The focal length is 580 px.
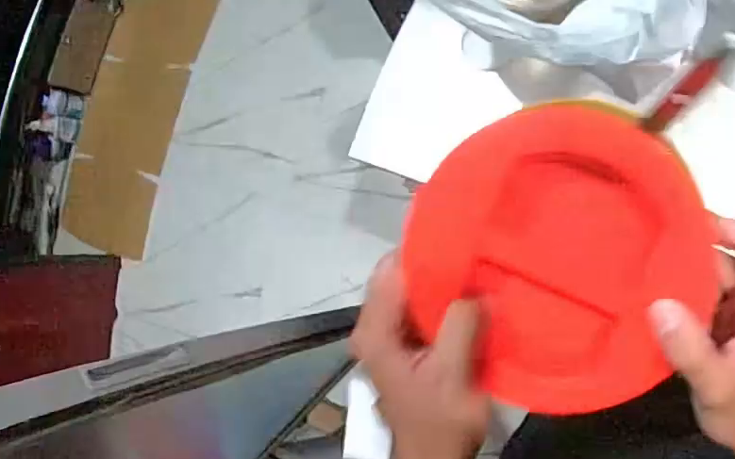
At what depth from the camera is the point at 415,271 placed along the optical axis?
1.010 feet

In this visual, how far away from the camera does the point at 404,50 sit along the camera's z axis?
71.5cm

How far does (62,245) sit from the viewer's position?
1.925 m

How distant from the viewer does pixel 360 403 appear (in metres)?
0.399

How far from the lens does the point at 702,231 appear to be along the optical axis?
0.805 ft

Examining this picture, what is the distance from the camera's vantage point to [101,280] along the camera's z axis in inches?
74.55

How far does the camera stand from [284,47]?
5.523 ft

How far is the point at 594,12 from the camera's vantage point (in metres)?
0.462
